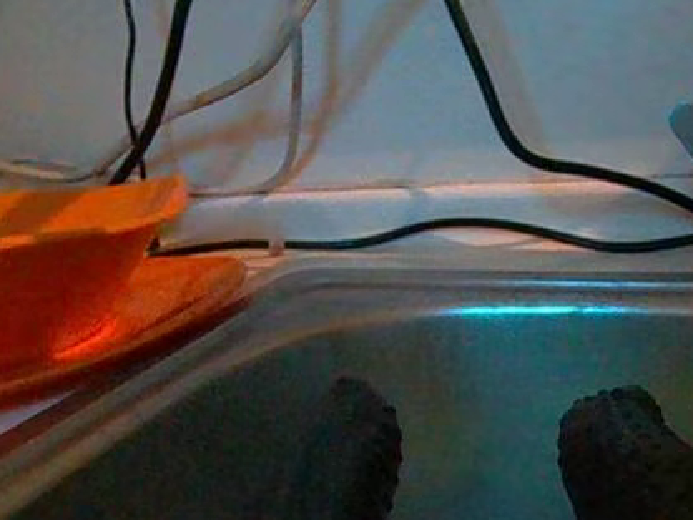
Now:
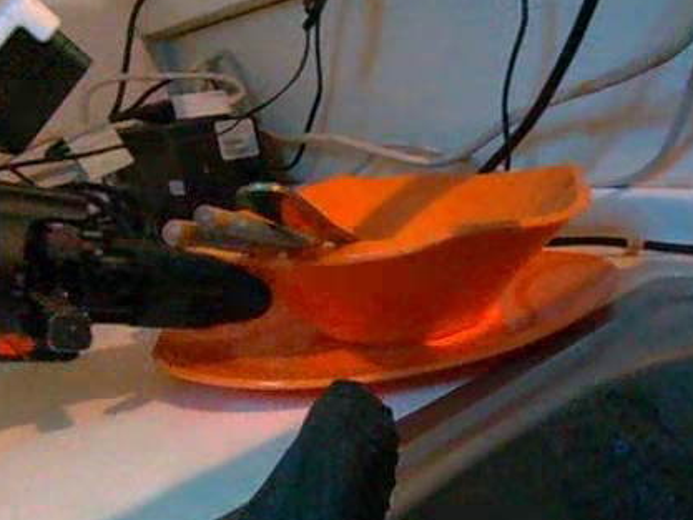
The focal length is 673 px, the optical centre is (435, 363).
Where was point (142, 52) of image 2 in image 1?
out of view
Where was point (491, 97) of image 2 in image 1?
[116, 109]
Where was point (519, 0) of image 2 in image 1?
[130, 13]
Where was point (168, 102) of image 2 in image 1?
out of view
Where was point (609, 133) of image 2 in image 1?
[240, 143]
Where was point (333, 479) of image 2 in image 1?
on the gripper
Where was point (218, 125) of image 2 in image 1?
out of view
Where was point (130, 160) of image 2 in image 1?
out of view
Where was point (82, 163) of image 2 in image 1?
out of view
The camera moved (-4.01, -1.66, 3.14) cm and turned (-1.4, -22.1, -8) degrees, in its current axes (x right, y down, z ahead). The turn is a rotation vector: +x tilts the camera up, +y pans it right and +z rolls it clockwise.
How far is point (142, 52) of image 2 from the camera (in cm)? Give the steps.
Match in image 1: out of view, so can't triangulate
Depth: about 72.5 cm
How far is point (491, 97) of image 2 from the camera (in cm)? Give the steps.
Match in image 1: (116, 109)
Lens distortion: small
Corrected for the turn = (116, 109) rotated by (1.4, 22.1, 8) degrees = (430, 92)
Shift in x = 430 - 491 = -61 px
Pixels from centre = 430 - 435 = -5 px
Depth = (focal length * move right - pixels from centre * move ahead) / shift = (673 * (-4.01) - (-5) * 3.14) / (-61) = (-2698.73 - (-15.7)) / (-61) = -2683.03 / (-61) = 44.0 cm
